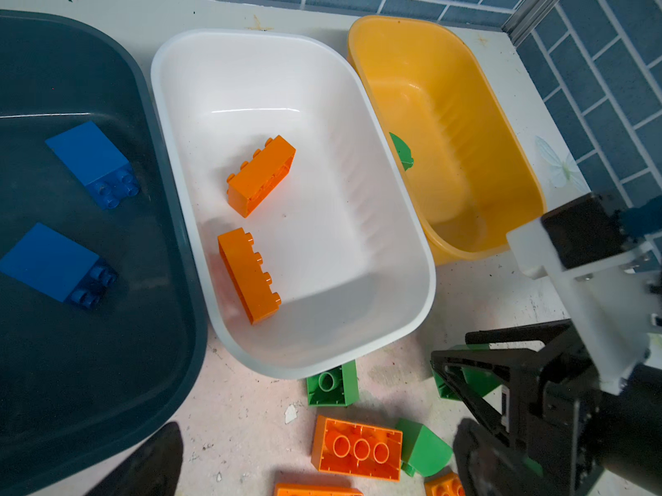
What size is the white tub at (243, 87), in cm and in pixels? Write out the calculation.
Real span ≈ 24.5 cm
Opposite edges: (252, 32), (341, 363)
Span in pixels = √((341 − 252)² + (363 − 32)²) = 343 px
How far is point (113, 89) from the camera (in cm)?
20.6
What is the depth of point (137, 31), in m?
0.26
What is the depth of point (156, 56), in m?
0.19
